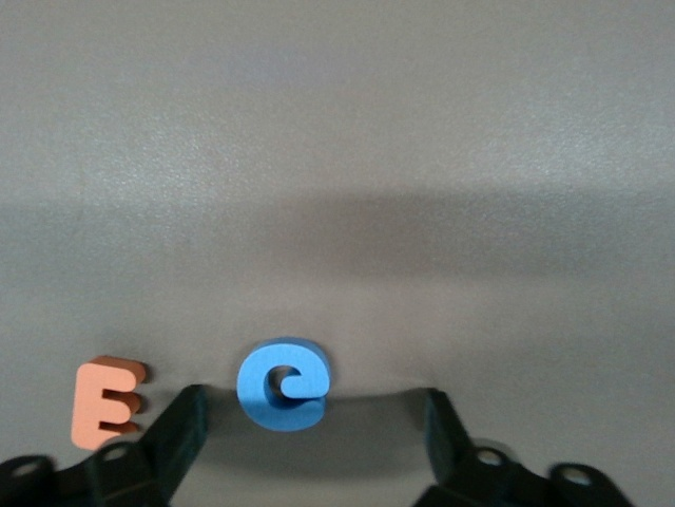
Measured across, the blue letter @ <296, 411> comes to 3.1cm.
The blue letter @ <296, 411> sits 14.1cm from the camera.
